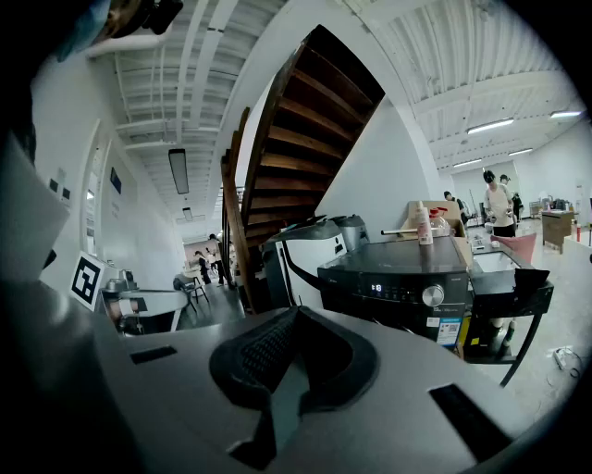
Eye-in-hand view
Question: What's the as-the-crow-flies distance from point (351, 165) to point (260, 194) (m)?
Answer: 1.317 m or so.

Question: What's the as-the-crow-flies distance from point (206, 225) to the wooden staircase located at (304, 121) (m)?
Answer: 3.923 m or so.

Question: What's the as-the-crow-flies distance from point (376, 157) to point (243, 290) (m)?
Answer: 2.610 m or so.

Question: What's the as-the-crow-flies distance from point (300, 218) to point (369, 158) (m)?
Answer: 1.392 m or so.

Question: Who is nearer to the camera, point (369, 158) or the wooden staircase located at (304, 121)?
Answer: The wooden staircase located at (304, 121) is closest.

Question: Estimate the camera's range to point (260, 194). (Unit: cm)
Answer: It's 168.1 cm away.

